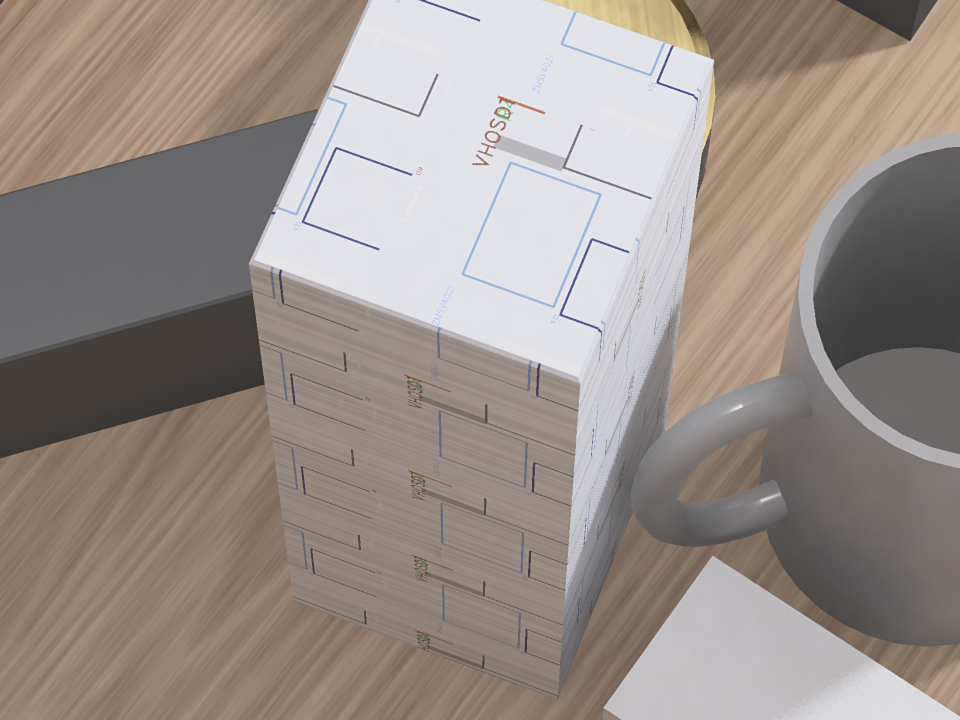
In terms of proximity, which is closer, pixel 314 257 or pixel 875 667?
pixel 314 257

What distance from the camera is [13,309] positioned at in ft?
2.752

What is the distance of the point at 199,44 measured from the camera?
92.6cm

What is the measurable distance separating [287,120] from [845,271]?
132 millimetres

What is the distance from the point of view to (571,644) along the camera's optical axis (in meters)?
0.847

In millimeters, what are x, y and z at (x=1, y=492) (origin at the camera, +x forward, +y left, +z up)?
(881, 112, -31)

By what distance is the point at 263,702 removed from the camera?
2.827 ft

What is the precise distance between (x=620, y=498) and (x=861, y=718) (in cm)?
7.4

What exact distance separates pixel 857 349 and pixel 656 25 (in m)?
0.090

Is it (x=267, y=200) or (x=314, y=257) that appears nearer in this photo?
(x=314, y=257)

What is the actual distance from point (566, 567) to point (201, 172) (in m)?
0.139

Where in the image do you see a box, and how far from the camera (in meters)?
(477, 321), 0.688 meters

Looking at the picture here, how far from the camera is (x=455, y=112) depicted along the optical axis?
70.4 cm

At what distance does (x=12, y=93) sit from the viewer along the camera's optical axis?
921 mm

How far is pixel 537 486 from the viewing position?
0.741 meters

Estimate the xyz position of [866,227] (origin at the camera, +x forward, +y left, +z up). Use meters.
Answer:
(0.813, -0.083, 0.029)

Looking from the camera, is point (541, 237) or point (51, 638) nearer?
point (541, 237)

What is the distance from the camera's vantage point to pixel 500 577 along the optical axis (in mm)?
799
